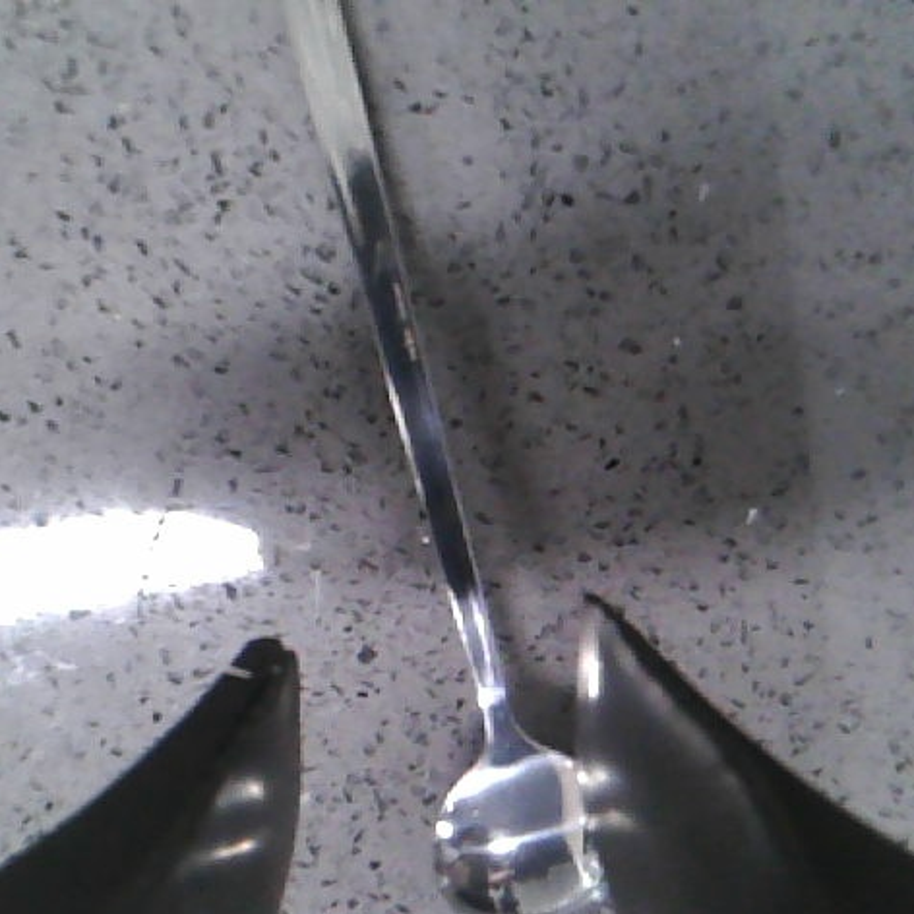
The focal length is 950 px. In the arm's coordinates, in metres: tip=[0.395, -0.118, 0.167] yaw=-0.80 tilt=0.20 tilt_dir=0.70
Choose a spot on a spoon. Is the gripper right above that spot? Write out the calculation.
Spoon: pixel (516, 860)
Going straight down, the gripper lands at: (442, 574)
Offset right in the picture ≈ 0.012 m
Offset up in the picture ≈ -0.058 m
Picture right, in the arm's axes = (cos(yaw), sin(yaw)) = (cos(-0.80), sin(-0.80)) = (0.697, -0.717)
Picture up, in the arm's axes = (-sin(yaw), cos(yaw)) = (0.717, 0.697)
Move = offset right · picture right + offset up · picture up = 0.012 · (0.697, -0.717) + (-0.058) · (0.717, 0.697) = (-0.033, -0.049) m
Goal = tip + move = (0.395, -0.118) + (-0.033, -0.049) = (0.362, -0.167) m
Length of the move = √((-0.033)² + (-0.049)²) = 0.059 m
Lined up (within 0.02 m)? 0.059 ≥ 0.02, so no
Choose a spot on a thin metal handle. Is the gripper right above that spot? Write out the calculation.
Thin metal handle: pixel (357, 169)
Going straight down, the gripper lands at: (442, 574)
Offset right in the picture ≈ -0.012 m
Offset up in the picture ≈ 0.069 m
Picture right, in the arm's axes = (cos(yaw), sin(yaw)) = (cos(-0.80), sin(-0.80)) = (0.697, -0.717)
Picture up, in the arm's axes = (-sin(yaw), cos(yaw)) = (0.717, 0.697)
Move = offset right · picture right + offset up · picture up = -0.012 · (0.697, -0.717) + 0.069 · (0.717, 0.697) = (0.041, 0.057) m
Goal = tip + move = (0.395, -0.118) + (0.041, 0.057) = (0.436, -0.061) m
Length of the move = √(0.041² + 0.057²) = 0.070 m
Lined up (within 0.02 m)? 0.070 ≥ 0.02, so no
